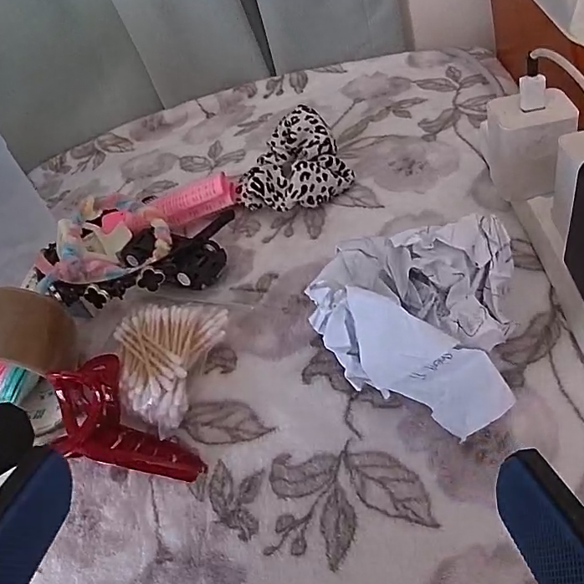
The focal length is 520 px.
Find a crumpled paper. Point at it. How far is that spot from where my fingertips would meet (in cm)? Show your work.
Where the fingertips would meet: at (283, 441), depth: about 12.9 cm
Crumpled paper: at (417, 313), depth: about 20.0 cm
Ahead = object depth - fingertip depth = 20.0 - 12.9 = 7.1 cm
Right of the fingertips: about 5.4 cm
Down from the fingertips: about -3.1 cm
Total distance = sqrt(ahead^2 + right^2 + down^2) = sqrt(7.1^2 + 5.4^2 + (-3.1)^2) = 9.4 cm
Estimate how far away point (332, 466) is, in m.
0.23
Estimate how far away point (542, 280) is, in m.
0.25
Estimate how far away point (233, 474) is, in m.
0.25
